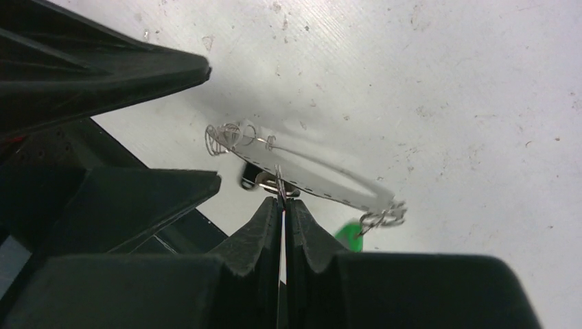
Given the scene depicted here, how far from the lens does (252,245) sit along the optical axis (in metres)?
0.08

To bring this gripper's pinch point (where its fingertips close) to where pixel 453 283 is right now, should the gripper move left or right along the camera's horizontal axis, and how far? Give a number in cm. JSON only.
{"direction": "right", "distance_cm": 2.1}

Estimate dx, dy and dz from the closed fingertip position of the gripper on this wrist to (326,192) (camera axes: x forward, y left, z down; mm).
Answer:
(184, -45, 13)

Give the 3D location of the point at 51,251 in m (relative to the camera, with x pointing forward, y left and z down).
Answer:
(0.135, 0.109, 0.040)

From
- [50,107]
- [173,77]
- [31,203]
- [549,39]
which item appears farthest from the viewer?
[549,39]

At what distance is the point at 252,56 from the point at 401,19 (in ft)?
0.47

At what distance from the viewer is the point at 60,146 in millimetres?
151

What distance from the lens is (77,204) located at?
15.4cm

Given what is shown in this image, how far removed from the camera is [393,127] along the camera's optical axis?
0.31 m

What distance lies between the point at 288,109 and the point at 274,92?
0.02m

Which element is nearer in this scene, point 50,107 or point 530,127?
point 50,107

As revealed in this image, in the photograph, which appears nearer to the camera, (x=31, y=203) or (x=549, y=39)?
(x=31, y=203)

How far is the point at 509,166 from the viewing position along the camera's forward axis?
318 millimetres

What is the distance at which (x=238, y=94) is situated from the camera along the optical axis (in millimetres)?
300

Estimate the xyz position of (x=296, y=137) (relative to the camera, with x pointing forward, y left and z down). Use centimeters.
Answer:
(31.4, -0.8, -2.8)

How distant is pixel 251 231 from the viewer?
3.70 inches

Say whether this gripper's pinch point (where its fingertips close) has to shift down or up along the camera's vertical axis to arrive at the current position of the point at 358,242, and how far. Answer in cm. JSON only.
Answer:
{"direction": "down", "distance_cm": 7.5}

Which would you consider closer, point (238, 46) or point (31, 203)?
point (31, 203)

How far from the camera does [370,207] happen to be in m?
0.34

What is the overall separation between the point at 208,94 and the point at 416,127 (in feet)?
0.71

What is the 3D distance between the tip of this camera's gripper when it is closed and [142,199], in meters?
0.08

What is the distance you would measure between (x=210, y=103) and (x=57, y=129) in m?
0.17

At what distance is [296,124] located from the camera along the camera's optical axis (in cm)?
30.9

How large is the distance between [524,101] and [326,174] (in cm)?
21.1

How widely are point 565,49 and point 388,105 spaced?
17.0cm

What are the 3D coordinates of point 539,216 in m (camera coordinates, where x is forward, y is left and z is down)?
(0.337, -0.287, 0.060)

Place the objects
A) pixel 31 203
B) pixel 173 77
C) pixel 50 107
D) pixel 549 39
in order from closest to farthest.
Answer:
1. pixel 50 107
2. pixel 173 77
3. pixel 31 203
4. pixel 549 39
